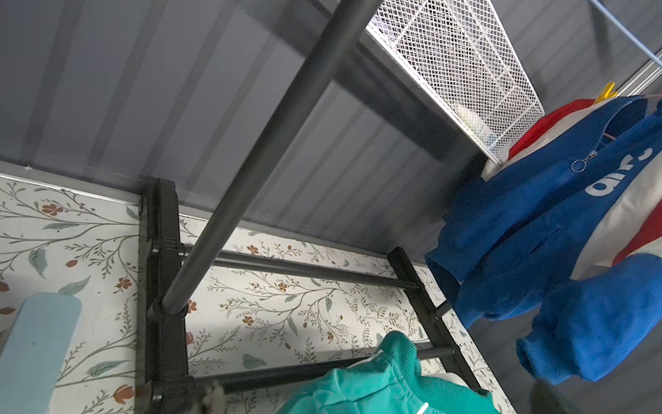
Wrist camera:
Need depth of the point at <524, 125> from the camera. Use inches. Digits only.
19.3
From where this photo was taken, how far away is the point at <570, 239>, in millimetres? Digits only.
426
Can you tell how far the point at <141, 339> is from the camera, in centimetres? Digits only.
33.4
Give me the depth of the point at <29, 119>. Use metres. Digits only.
0.401
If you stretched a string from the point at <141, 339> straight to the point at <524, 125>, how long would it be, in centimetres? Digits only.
59.0
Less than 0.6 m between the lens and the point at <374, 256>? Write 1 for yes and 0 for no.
0
